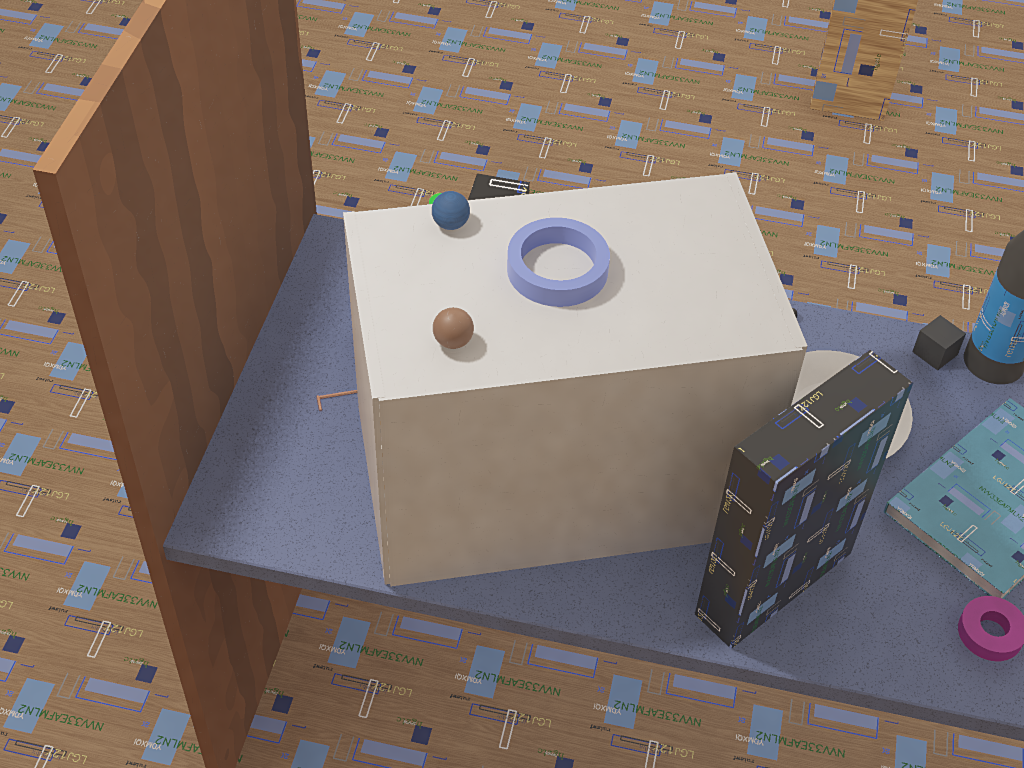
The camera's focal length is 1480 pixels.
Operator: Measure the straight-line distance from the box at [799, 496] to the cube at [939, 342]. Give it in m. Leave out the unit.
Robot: 0.50
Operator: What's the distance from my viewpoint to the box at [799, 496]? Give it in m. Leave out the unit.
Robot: 1.42
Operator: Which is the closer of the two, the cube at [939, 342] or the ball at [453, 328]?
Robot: ball
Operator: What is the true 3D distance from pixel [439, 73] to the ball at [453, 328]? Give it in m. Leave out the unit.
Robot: 1.89
